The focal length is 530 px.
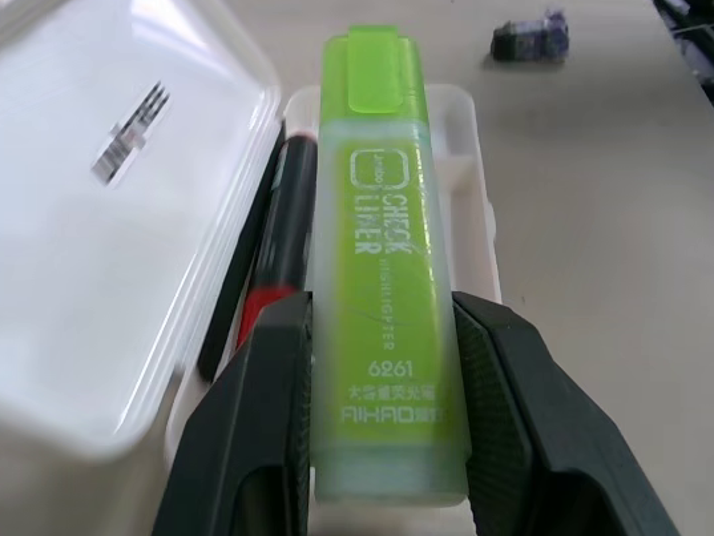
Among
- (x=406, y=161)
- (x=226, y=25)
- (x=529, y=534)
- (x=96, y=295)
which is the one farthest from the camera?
(x=226, y=25)

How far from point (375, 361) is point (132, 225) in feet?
0.40

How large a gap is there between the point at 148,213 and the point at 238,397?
131 millimetres

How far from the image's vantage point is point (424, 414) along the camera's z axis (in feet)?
0.26

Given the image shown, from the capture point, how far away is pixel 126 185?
174mm

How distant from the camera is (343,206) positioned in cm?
9.9

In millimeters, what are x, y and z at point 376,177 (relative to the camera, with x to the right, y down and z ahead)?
(4, -17, 102)

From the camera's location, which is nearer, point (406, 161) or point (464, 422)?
point (464, 422)

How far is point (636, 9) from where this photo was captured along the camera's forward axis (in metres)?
0.34

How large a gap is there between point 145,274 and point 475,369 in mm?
127

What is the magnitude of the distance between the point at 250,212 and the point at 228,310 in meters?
0.05

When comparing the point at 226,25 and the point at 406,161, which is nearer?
the point at 406,161

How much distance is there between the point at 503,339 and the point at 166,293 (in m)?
0.13

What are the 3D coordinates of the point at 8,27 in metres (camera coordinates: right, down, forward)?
(-0.100, -0.069, 0.148)

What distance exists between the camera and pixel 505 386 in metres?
0.07

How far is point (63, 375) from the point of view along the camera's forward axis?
5.27 inches

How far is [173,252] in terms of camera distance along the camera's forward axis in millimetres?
184

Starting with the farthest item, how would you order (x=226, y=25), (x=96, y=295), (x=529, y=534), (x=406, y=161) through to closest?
(x=226, y=25) → (x=96, y=295) → (x=406, y=161) → (x=529, y=534)

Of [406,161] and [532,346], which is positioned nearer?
[532,346]

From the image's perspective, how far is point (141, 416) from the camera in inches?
5.66

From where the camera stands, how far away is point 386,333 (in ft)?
0.27

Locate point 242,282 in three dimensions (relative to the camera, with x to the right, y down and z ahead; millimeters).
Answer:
(-41, 5, 186)

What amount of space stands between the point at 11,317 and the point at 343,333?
0.315 feet
